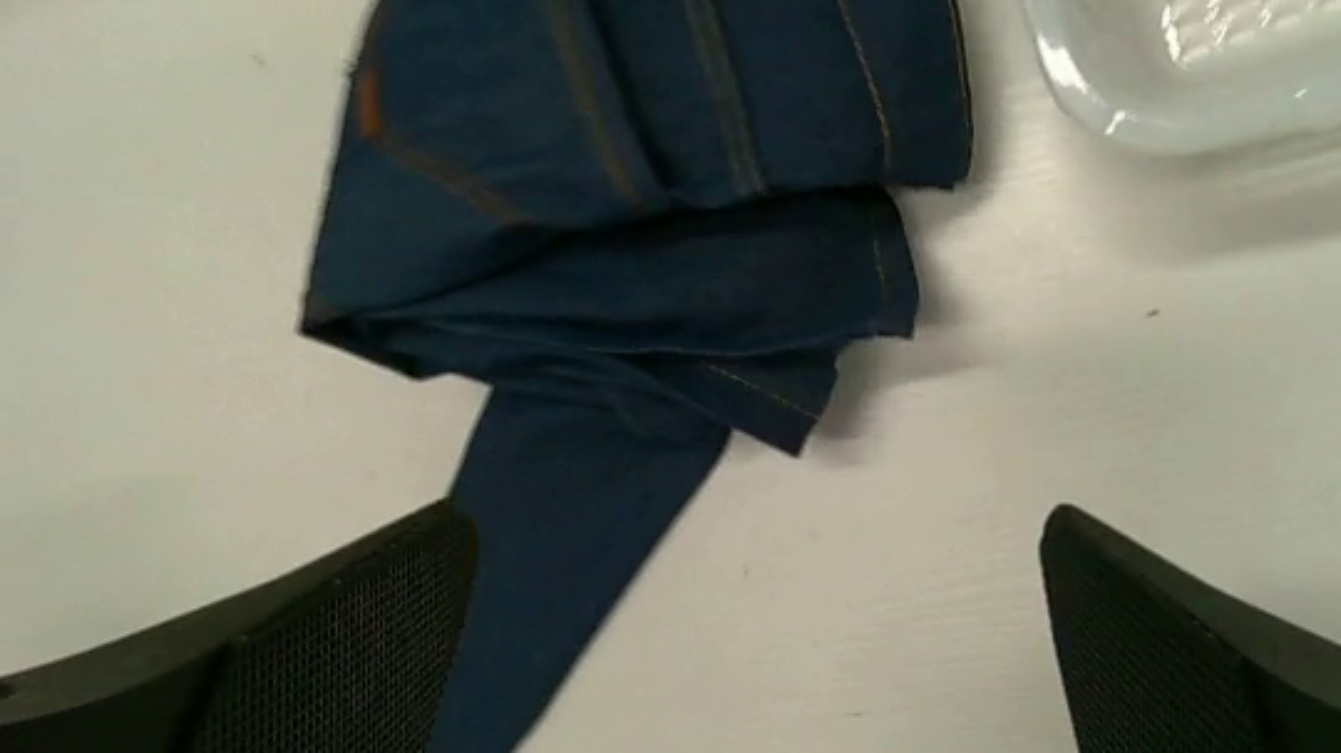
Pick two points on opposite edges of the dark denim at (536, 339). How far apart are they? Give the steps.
Physical size ~ 19.4 cm
Endpoints: (312, 293), (828, 399)
Size in the image = sqrt((828 - 312)**2 + (399 - 293)**2) = 527 px
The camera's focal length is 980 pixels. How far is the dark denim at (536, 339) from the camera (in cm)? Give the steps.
Distance = focal length * physical size / size in the image = 980 * 19.4 / 527 = 36.1 cm
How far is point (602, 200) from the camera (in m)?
0.322
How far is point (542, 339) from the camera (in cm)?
35.2
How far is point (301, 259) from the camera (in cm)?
49.2
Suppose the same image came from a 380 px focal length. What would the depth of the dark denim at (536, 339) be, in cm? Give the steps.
Distance = focal length * physical size / size in the image = 380 * 19.4 / 527 = 14.0 cm
